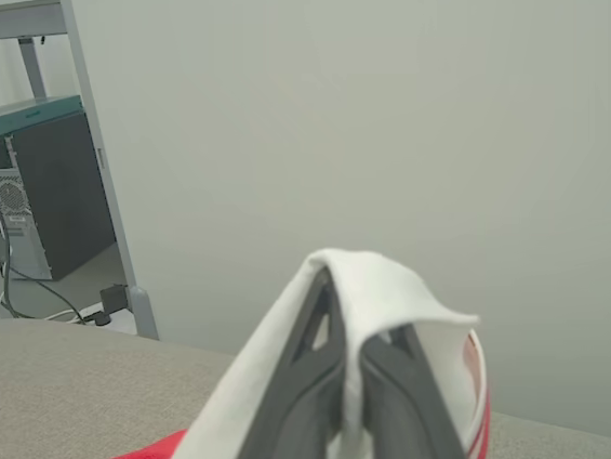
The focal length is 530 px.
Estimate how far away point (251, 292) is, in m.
0.845
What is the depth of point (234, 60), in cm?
71.8
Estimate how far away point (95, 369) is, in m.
0.519
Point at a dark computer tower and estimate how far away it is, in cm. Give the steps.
Location: (37, 162)
Endpoints: (24, 128), (68, 272)
Apparent size = √((68 - 24)² + (272 - 128)²) = 151 px
Real size ≈ 35.8 cm
Depth = focal length · real size / apparent size = 530 · 35.8 / 151 = 125.7 cm
